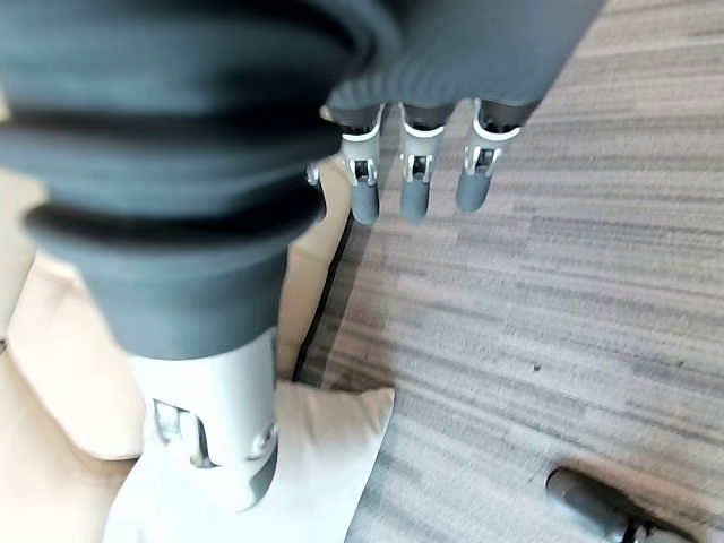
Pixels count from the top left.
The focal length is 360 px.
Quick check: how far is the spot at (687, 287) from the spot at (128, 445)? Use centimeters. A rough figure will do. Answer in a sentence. Going straight from the spot at (687, 287) to the spot at (128, 445) covers 83 cm.
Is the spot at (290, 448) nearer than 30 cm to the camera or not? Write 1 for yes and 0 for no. 0
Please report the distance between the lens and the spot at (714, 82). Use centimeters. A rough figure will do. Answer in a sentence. The distance from the camera to the spot at (714, 82) is 54 cm.
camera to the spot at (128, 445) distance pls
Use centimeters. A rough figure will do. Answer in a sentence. The distance between the lens and the spot at (128, 445) is 51 cm.
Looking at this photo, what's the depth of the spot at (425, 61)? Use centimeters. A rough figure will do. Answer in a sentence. The spot at (425, 61) has a depth from the camera of 7 cm.
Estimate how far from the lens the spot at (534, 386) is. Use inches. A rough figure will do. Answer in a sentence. The depth of the spot at (534, 386) is 23 in.
